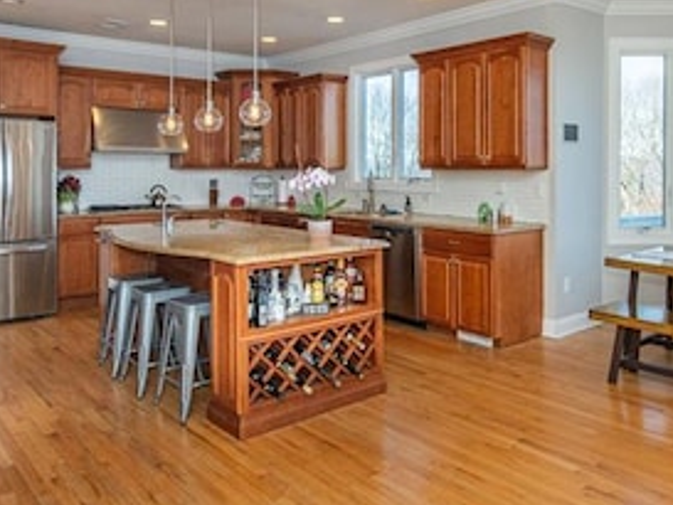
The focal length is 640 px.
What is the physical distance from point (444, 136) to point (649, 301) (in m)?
2.25

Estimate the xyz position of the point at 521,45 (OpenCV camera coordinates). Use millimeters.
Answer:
(1437, -1603, 4655)

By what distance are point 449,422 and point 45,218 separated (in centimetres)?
427

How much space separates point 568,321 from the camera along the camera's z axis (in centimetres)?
515

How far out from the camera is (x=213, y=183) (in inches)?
313

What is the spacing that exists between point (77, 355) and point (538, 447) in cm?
336

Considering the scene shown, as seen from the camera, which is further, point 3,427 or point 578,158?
point 578,158

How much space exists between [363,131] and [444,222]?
2022 mm

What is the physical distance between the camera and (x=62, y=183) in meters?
6.75

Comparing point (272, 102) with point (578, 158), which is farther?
point (272, 102)

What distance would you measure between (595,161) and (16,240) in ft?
16.5

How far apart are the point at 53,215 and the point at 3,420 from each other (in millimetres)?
2758

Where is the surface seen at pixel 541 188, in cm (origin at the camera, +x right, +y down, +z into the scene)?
(166, -53, 497)

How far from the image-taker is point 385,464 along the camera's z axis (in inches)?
122

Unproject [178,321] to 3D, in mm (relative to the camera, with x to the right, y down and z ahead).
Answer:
(-876, 365, 3909)

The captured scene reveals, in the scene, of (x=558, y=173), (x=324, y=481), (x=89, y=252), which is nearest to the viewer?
(x=324, y=481)

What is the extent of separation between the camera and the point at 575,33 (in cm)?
487

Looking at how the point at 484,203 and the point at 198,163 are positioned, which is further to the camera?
the point at 198,163

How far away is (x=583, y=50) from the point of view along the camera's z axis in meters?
4.95

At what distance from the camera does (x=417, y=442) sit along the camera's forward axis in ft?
10.9

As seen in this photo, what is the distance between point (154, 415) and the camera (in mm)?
3810

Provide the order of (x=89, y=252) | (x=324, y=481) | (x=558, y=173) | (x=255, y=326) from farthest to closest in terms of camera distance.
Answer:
(x=89, y=252) > (x=558, y=173) > (x=255, y=326) > (x=324, y=481)

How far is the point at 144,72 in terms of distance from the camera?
7064 mm
